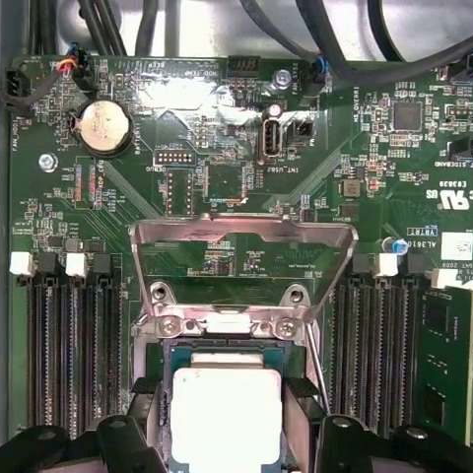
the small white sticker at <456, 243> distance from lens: 16 centimeters.
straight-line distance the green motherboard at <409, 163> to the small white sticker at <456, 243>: 4 centimeters.
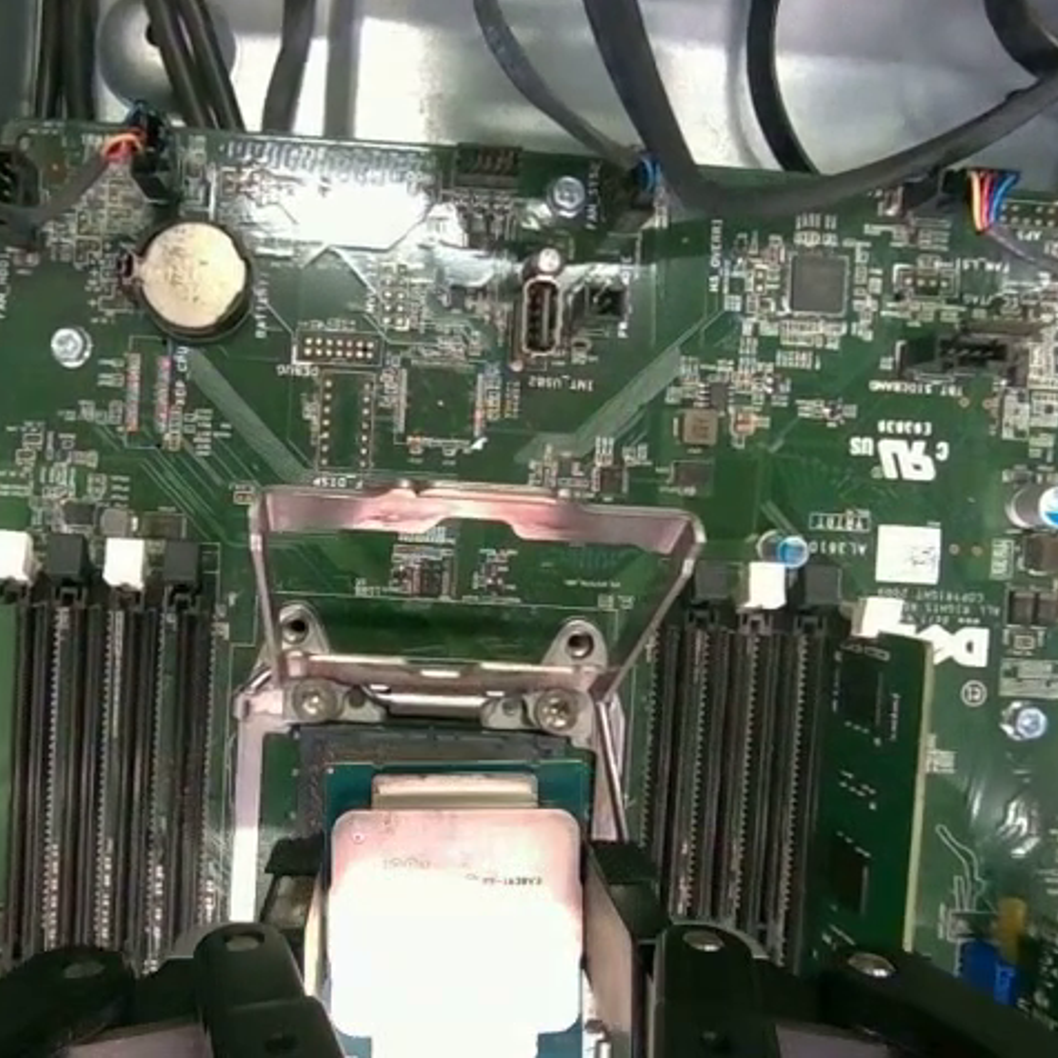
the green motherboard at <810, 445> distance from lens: 18 centimeters.
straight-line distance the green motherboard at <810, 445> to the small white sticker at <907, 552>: 3 centimeters.
